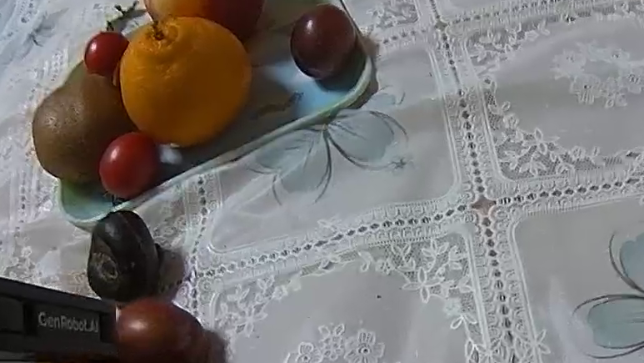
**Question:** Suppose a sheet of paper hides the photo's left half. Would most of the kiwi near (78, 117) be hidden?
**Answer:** yes

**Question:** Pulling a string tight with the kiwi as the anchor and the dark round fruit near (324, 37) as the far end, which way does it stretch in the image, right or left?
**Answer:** right

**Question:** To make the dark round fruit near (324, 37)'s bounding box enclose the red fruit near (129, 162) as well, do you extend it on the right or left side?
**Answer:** left

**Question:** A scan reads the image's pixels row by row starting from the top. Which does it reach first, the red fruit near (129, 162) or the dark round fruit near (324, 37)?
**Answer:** the dark round fruit

